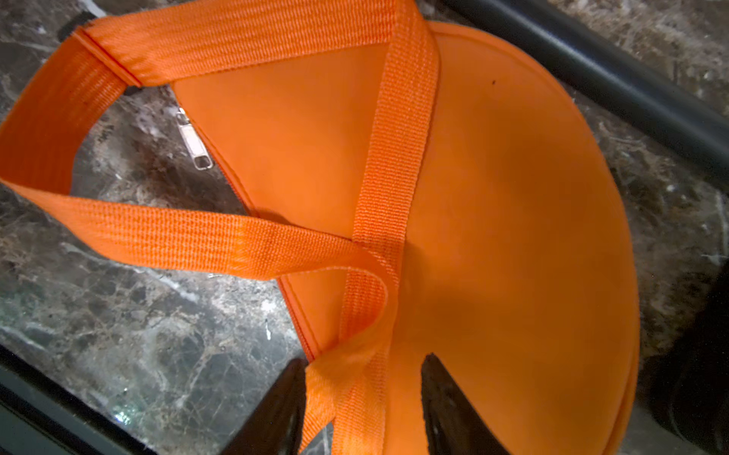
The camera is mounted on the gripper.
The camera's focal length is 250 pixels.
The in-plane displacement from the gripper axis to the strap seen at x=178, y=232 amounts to 7 centimeters to the left and 4 centimeters up.
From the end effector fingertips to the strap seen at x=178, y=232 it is 9 centimeters.
